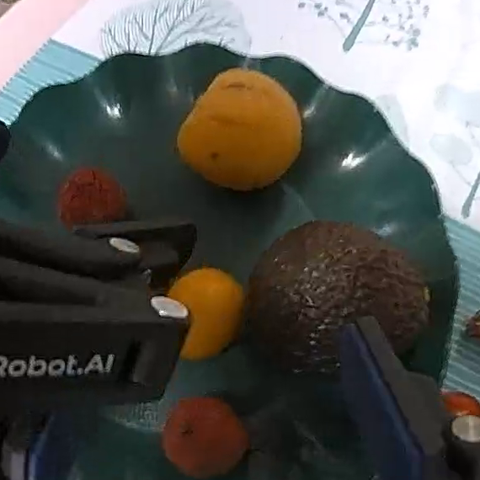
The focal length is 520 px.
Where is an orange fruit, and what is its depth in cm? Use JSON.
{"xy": [212, 296], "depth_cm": 19.1}
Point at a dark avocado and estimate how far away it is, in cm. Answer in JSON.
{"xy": [320, 276], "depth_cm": 16.6}
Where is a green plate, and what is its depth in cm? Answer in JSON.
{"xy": [119, 117], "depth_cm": 26.5}
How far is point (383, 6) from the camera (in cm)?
31.0
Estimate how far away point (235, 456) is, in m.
0.170
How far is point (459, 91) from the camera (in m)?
0.271
